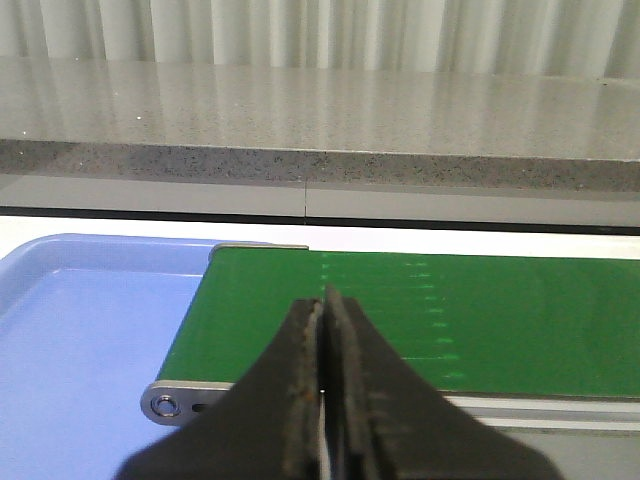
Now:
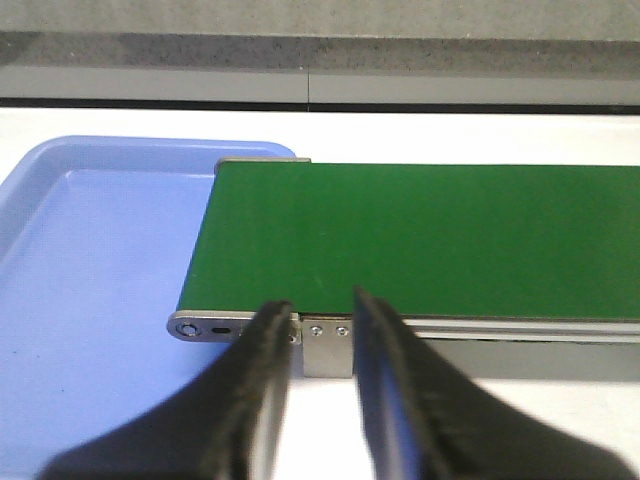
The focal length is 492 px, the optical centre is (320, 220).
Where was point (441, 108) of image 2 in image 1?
[435, 223]
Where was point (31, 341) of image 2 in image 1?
out of view
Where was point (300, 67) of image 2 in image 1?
[299, 179]
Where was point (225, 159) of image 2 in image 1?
[221, 245]
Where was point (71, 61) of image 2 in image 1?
[79, 171]
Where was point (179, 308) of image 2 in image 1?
[156, 380]
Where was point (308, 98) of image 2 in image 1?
[305, 212]
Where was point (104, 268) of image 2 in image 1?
[77, 360]
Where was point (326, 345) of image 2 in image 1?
hidden
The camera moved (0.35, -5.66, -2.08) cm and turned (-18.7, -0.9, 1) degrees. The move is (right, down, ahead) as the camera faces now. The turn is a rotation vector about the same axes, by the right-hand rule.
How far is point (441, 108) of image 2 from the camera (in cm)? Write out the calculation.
In image 1: (435, 223)
Lens distortion: small
Without the rotation = (435, 223) rotated by (18.7, 0.9, -1) degrees = (448, 54)
Parallax in y = 54 - 108 = -54 px
Pixels from centre = 54 - 220 = -166 px
Depth = (focal length * move down - pixels from centre * move ahead) / parallax = (492 * (-5.66) - (-166) * (-2.08)) / (-54) = (-2784.72 - 345.28) / (-54) = -3130 / (-54) = 58.0 cm
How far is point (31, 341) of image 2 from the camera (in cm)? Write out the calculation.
In image 1: out of view, so can't triangulate
Estimated depth ~ 35.7 cm
